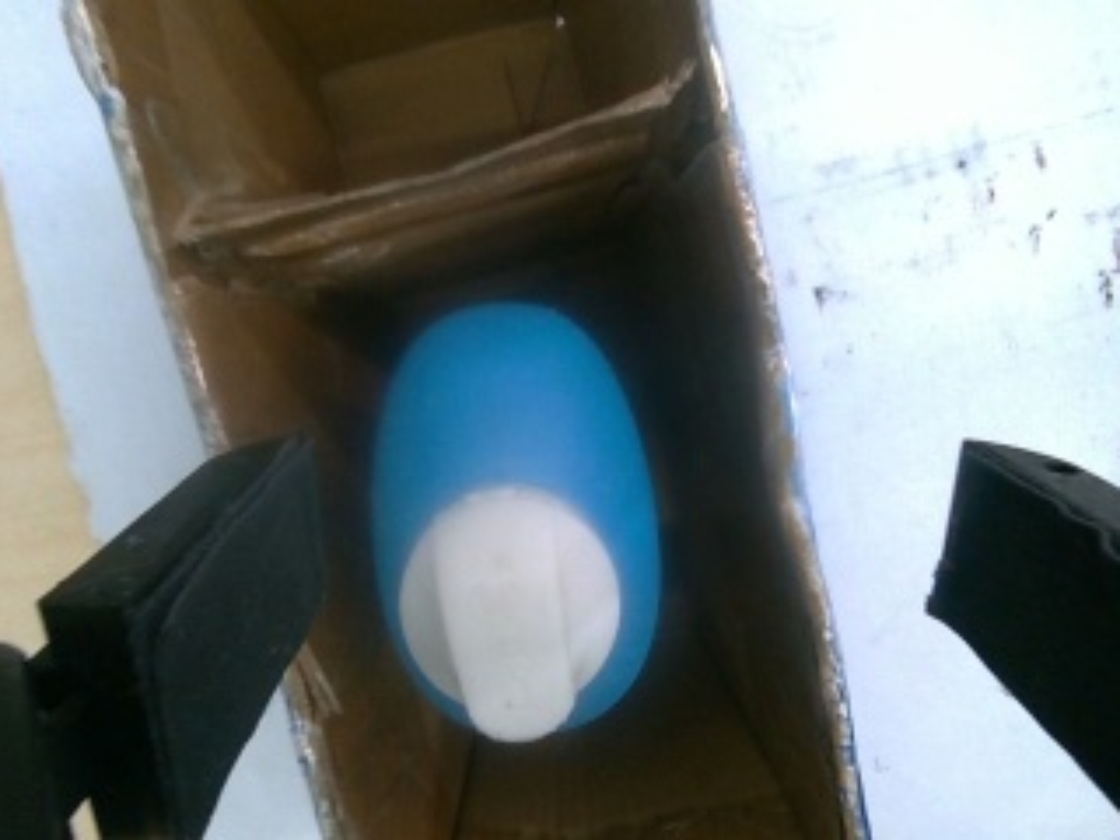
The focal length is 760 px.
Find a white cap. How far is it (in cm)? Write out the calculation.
Pixel: (509, 596)
Opposite edges: (431, 524), (587, 680)
Size in pixels = √((587 − 431)² + (680 − 524)²) = 221 px
True size ≈ 3.2 cm
Depth = focal length × true size ÷ size in pixels = 760 × 3.2 ÷ 221 = 11.0 cm
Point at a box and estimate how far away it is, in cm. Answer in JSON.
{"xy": [400, 159], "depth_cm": 29.0}
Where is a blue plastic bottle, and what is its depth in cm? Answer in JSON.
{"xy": [512, 509], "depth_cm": 11.3}
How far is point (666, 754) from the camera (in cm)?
21.6
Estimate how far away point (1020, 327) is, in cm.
30.5
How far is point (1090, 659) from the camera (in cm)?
7.3
